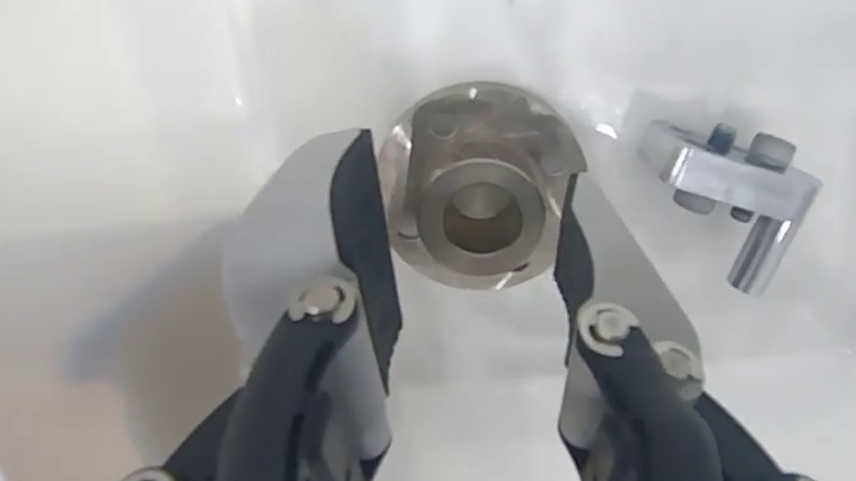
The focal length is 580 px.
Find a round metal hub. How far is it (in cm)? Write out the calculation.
Position in the image: (481, 126)
Edge pixels: (439, 281), (509, 84)
Size in pixels = √((509 - 439)² + (281 - 84)²) = 209 px
True size ≈ 4.9 cm
Distance from the camera = focal length · true size / size in pixels = 580 · 4.9 / 209 = 13.6 cm
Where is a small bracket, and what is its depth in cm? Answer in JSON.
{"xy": [737, 187], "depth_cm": 12.6}
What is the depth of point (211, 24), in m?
0.135
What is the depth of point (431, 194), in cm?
12.8
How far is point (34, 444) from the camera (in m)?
0.075
